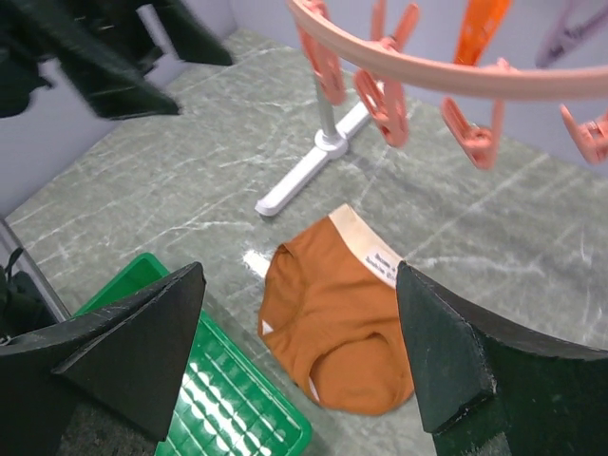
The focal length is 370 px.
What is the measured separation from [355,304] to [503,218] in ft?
0.859

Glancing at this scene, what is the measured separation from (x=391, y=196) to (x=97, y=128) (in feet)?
2.198

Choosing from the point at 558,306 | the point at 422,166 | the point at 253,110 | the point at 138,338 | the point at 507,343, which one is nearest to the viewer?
the point at 507,343

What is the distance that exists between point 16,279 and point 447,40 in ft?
2.783

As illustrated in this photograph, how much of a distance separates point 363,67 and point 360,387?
40.2 cm

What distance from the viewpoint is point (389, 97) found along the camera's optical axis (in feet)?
0.753

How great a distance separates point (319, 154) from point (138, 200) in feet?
1.196

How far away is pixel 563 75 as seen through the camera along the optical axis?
0.168 metres

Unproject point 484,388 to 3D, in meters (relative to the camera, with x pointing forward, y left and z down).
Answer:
(0.071, -0.033, 0.031)

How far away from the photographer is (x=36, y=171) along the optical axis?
78.8cm

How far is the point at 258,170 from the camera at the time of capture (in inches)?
27.64

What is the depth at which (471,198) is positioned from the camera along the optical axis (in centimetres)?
58.9

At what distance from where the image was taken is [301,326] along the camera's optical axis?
1.742 feet

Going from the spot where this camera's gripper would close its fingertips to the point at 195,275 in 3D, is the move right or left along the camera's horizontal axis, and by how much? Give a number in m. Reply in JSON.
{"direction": "left", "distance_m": 0.038}

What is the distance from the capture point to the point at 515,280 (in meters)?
0.514

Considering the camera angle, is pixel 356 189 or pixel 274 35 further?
pixel 274 35

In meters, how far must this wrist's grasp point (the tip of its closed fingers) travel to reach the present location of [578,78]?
0.153

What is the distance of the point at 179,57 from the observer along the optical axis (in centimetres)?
34.5

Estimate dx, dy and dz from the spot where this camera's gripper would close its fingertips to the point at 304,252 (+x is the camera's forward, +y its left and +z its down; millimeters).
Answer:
(436, 5, 22)

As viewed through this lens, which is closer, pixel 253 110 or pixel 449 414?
pixel 449 414

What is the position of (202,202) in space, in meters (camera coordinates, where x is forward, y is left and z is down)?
(0.689, 0.200, -0.043)

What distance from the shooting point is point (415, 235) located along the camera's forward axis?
1.889 feet

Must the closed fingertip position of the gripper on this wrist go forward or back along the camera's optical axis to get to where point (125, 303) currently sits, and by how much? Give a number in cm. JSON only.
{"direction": "back", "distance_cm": 5.0}

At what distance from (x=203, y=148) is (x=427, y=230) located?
1.532 ft

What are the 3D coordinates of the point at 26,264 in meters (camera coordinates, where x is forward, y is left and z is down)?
(0.689, 0.531, 0.072)

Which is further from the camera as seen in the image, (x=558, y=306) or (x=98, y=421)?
(x=558, y=306)

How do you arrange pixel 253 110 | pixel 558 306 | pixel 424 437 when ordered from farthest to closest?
pixel 253 110 → pixel 558 306 → pixel 424 437
